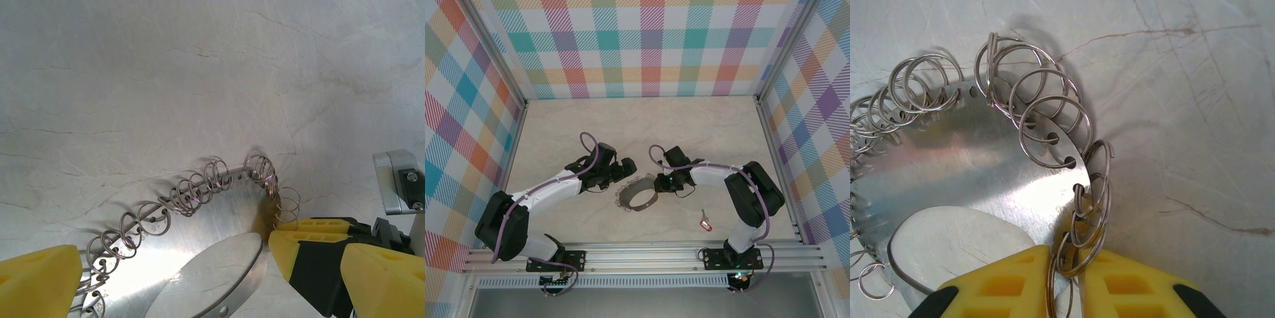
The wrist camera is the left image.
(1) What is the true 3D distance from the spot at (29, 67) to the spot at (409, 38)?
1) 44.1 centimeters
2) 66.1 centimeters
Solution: 1)
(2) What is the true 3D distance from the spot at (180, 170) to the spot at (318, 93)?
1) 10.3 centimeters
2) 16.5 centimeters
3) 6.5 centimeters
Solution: 2)
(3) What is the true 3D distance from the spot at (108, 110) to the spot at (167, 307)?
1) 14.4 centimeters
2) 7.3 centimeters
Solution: 1)
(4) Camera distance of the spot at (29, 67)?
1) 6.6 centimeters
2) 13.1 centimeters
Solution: 2)
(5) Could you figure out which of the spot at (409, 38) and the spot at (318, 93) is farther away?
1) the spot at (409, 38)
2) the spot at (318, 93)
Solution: 1)
